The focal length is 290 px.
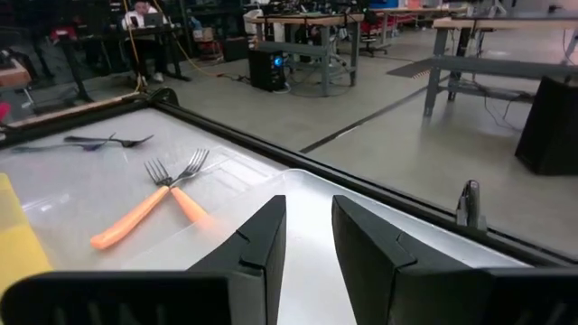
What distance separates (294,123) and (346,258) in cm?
262.1

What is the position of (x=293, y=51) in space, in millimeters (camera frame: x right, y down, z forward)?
(52, -1300, 3455)

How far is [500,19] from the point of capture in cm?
203.0

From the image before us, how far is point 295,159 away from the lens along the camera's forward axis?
0.421 meters

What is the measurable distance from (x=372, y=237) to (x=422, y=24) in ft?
22.720

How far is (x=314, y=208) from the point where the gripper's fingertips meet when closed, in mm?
232

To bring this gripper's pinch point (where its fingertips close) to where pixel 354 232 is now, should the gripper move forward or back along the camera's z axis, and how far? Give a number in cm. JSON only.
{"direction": "back", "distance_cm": 2.4}

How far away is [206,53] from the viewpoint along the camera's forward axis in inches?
193.84

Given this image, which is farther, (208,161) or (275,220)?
(208,161)

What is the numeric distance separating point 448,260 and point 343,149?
218.7cm

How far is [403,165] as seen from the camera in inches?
77.82

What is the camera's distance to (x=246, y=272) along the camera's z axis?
5.6 centimetres

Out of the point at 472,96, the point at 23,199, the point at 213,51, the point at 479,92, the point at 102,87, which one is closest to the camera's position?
the point at 23,199

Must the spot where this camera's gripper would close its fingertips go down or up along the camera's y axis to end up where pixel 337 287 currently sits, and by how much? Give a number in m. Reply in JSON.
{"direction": "down", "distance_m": 0.087}

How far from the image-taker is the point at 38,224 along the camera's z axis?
0.329 m

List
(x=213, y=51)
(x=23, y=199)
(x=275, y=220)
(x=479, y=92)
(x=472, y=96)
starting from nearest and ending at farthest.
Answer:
(x=275, y=220), (x=23, y=199), (x=479, y=92), (x=472, y=96), (x=213, y=51)

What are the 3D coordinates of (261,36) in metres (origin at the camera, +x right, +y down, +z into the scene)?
(-0.353, -1.634, 3.807)

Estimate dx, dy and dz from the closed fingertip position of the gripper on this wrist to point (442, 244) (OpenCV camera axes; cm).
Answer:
(13.9, 6.1, 17.3)

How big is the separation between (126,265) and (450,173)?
6.514 feet

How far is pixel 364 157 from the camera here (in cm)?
209.5

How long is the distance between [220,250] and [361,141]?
2321mm

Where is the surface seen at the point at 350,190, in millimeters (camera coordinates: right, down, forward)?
(77, 36, 364)

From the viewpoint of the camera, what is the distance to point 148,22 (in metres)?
3.434

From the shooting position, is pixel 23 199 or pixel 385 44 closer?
pixel 23 199

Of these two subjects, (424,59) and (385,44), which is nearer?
(424,59)

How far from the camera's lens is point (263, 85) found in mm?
3746

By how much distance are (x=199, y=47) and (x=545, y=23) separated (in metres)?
4.448
